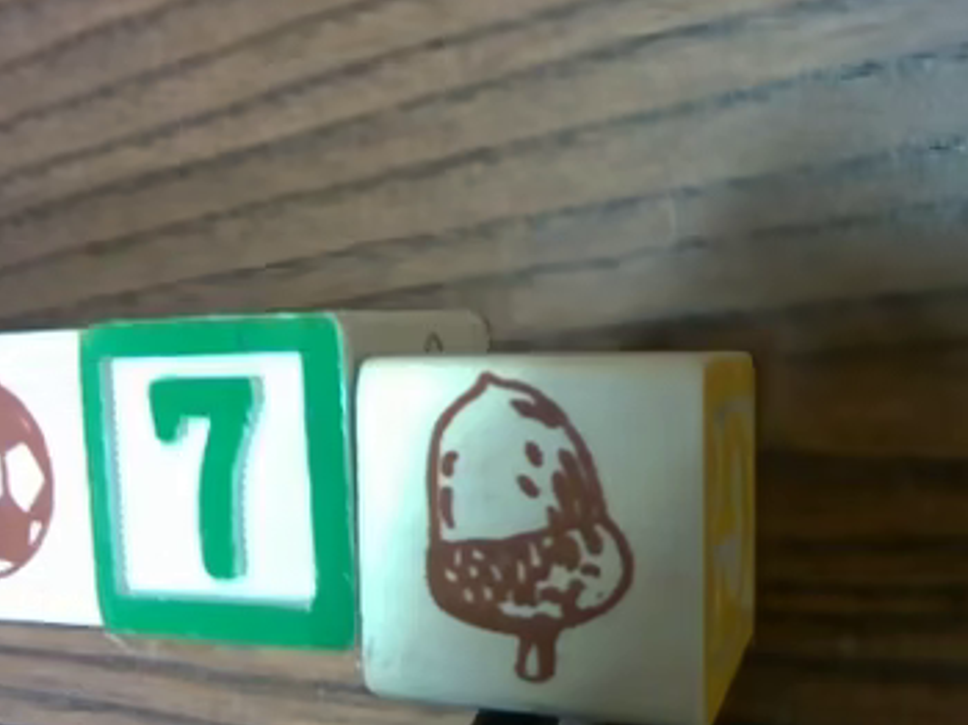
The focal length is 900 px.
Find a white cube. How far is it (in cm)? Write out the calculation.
Location: (554, 466)
Edge pixels: (555, 355), (555, 712)
Size in the image = 712 - 355 = 357 px
Real size ≈ 2.9 cm
Distance = focal length * real size / size in the image = 900 * 2.9 / 357 = 7.3 cm
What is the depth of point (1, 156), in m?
0.127
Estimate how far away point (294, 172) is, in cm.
11.3
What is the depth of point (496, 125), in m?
0.104
